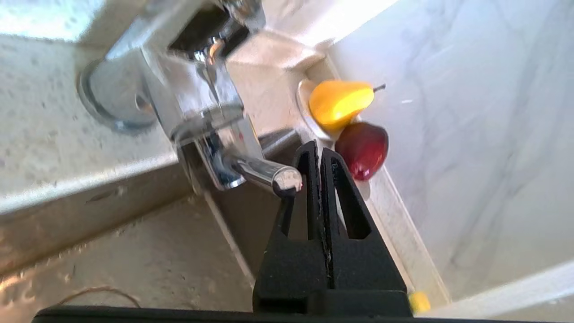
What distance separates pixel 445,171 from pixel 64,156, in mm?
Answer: 485 millimeters
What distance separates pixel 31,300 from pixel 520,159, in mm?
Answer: 611 millimeters
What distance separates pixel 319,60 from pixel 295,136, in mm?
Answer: 170 millimeters
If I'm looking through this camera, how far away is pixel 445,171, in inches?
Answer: 18.3 inches
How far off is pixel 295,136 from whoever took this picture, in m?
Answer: 0.437 meters
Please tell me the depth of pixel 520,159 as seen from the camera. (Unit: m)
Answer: 0.414 meters
